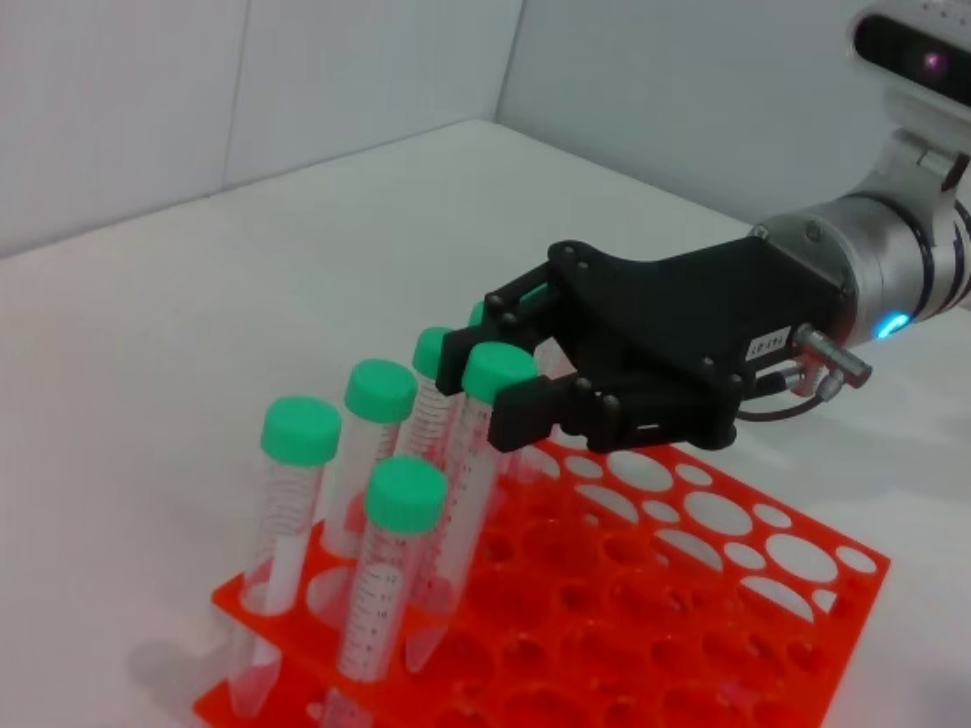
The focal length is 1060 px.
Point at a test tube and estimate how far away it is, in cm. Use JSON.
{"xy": [382, 387], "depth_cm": 29.8}
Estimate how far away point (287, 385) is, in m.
0.503
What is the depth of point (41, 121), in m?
0.525
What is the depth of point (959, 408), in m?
0.710
